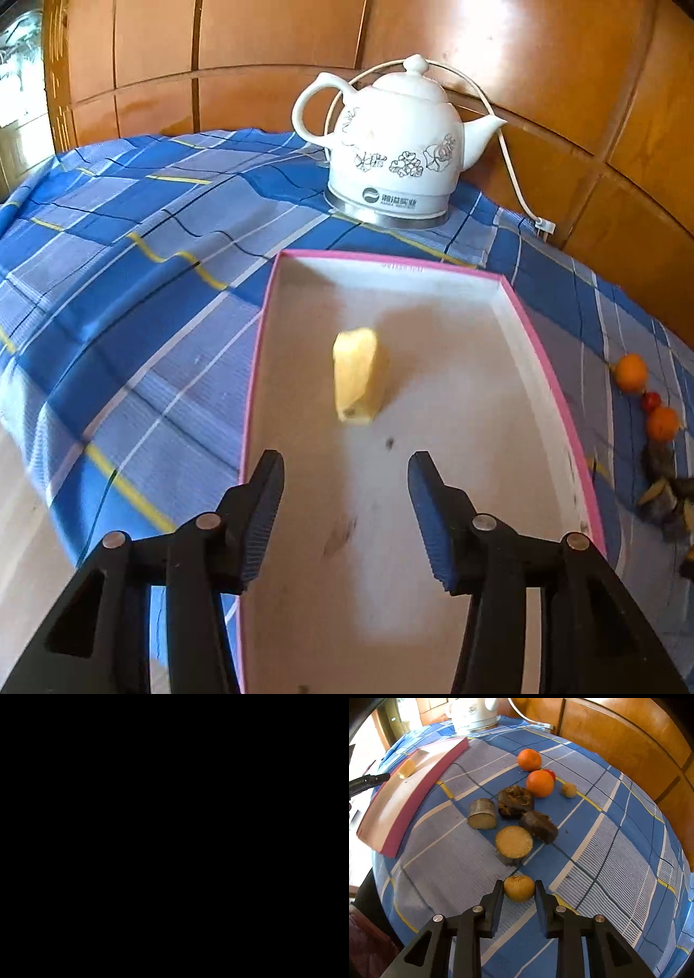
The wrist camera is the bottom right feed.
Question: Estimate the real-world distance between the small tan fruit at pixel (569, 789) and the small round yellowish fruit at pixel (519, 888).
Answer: 154 mm

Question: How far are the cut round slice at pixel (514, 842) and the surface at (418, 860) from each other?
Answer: 116 mm

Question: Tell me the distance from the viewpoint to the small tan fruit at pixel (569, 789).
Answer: 171 mm

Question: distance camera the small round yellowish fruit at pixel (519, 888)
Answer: 105 mm

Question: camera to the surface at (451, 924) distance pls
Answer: 65 mm

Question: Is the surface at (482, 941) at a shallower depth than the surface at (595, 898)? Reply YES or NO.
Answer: YES

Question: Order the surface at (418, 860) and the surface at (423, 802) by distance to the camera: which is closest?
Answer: the surface at (418, 860)

